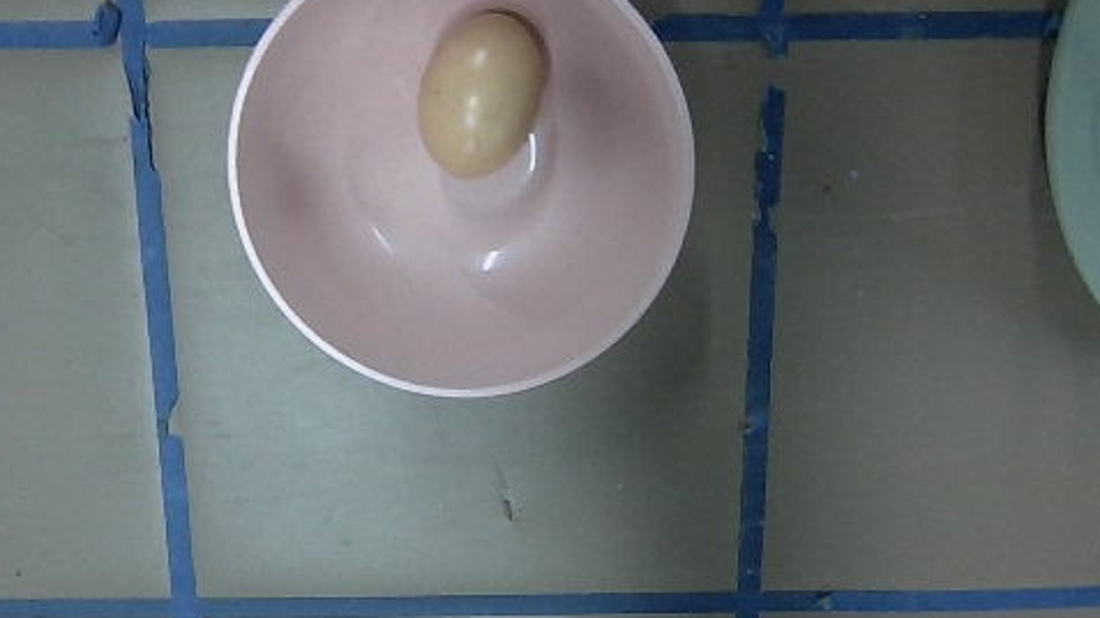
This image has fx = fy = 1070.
Q: Roughly how long would you say the egg is? A rough figure will do. Reply in plain English.
A: A ruler laid along the egg would read about 6 cm.
Q: Determine the physical width of the egg. A rough figure will do. Reply in plain English.
A: The width of the egg is 4 cm.
